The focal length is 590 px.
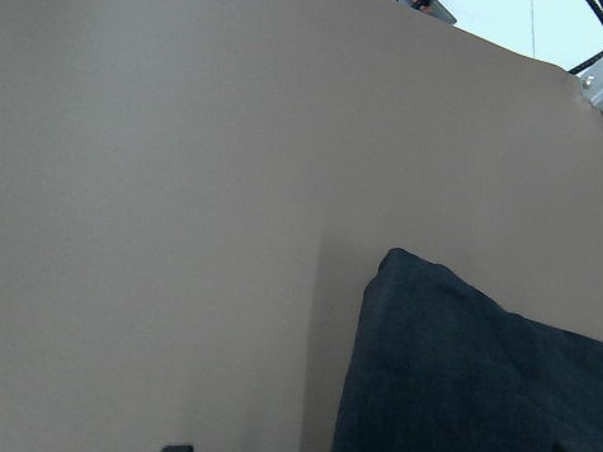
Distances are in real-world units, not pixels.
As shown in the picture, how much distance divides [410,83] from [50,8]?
20.1cm

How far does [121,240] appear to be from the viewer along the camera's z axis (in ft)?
0.837

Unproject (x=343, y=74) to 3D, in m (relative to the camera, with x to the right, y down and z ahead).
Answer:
(0.024, -0.088, 0.345)

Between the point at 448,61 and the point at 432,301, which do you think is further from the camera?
the point at 448,61

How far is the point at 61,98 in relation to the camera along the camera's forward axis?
281 mm

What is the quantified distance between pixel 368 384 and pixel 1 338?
14.6 cm

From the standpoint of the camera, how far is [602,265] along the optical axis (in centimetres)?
34.2

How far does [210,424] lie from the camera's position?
22.8 cm

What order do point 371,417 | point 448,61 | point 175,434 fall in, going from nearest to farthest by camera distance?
point 175,434
point 371,417
point 448,61

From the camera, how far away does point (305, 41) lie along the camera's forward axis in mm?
347

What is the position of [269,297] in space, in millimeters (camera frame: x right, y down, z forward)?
(-14, 32, 264)

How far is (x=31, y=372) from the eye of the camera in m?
0.218

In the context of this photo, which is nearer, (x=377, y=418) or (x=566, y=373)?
(x=377, y=418)

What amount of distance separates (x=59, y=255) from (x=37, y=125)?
66 mm

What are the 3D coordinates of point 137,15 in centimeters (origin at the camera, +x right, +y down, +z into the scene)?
(-8.6, -11.1, 31.8)

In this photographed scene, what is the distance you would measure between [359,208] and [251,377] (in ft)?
0.352

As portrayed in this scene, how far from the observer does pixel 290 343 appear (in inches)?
10.11

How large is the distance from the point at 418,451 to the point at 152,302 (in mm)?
128

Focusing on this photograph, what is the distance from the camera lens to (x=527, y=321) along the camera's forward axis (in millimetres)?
301

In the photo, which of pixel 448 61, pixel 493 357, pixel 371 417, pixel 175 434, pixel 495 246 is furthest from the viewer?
pixel 448 61

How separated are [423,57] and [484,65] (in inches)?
1.81

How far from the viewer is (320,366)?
0.256 metres

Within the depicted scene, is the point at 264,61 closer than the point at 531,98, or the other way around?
the point at 264,61
